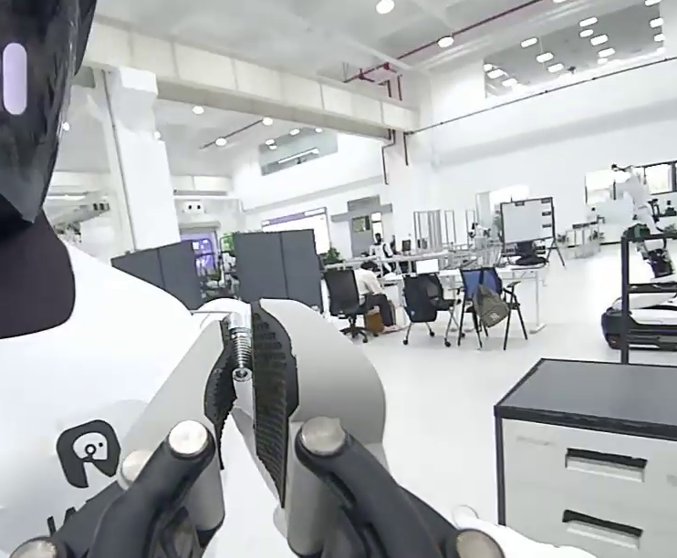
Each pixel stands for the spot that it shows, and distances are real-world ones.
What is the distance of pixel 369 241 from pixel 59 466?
22.872 ft

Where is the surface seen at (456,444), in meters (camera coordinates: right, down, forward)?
(0.732, 1.063, 2.786)

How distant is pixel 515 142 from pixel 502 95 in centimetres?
76.1

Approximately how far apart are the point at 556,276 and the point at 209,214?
4797 mm

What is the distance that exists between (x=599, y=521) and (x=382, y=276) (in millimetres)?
4857

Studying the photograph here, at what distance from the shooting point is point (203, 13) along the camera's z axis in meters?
5.265

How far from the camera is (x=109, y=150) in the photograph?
4986mm

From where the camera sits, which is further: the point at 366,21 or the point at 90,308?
the point at 366,21

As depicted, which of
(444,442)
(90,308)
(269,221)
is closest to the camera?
(90,308)

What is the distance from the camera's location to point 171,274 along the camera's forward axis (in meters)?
4.660

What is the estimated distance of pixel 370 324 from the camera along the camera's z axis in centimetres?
540.4

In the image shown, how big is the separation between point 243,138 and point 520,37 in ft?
13.532

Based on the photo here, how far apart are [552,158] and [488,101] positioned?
4.275ft

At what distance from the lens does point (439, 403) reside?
350.1 cm

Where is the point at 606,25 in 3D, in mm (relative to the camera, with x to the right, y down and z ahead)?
(3538, -3359, 6445)

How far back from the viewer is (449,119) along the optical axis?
753.6cm

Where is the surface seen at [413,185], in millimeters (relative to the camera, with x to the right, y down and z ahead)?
(1134, -1486, 7537)

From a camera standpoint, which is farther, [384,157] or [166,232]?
[384,157]

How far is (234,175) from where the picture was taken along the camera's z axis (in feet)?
22.366

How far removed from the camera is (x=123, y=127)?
5.021m

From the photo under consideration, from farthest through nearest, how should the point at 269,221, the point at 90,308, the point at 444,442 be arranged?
the point at 269,221 → the point at 444,442 → the point at 90,308

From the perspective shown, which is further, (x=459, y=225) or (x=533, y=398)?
(x=459, y=225)

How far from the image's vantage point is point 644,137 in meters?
6.192
